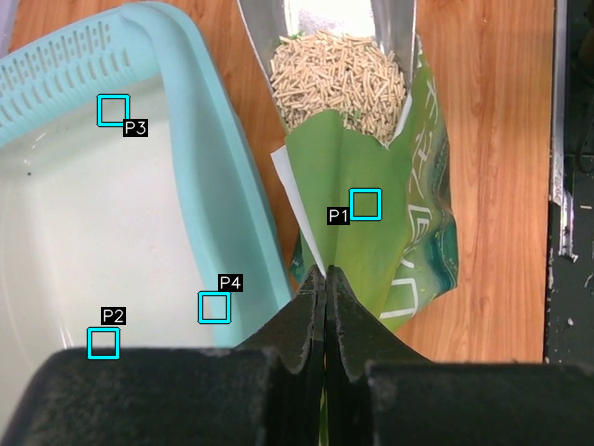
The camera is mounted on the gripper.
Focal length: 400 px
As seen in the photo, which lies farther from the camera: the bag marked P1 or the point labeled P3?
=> point labeled P3
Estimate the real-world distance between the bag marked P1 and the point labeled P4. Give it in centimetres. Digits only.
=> 16.6
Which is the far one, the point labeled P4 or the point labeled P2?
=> point labeled P2
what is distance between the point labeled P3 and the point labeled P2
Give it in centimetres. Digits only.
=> 28.8
